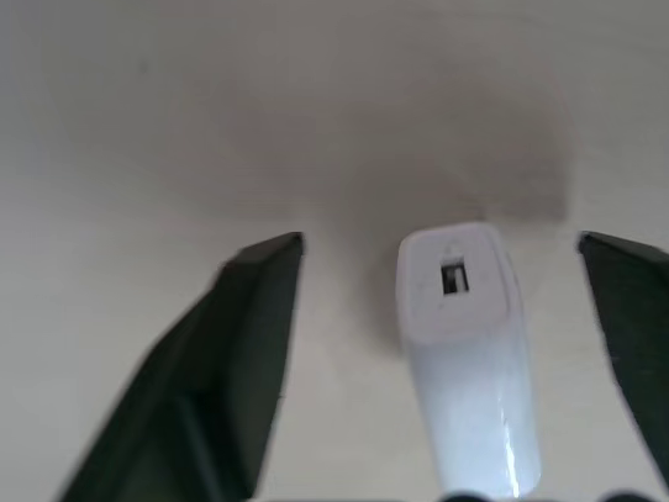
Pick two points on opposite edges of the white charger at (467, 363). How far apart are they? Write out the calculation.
Actual size ≈ 2.1 cm
Endpoints: (409, 371), (527, 356)
Size in pixels = √((527 - 409)² + (371 - 356)²) = 119 px
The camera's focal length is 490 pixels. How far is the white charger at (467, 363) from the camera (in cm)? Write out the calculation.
Depth = focal length × actual size / size in pixels = 490 × 2.1 / 119 = 8.6 cm
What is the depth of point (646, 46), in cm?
9.1
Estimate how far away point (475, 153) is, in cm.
10.1
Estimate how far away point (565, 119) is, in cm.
9.8
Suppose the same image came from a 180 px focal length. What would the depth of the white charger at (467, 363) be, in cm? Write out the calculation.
Depth = focal length × actual size / size in pixels = 180 × 2.1 / 119 = 3.2 cm
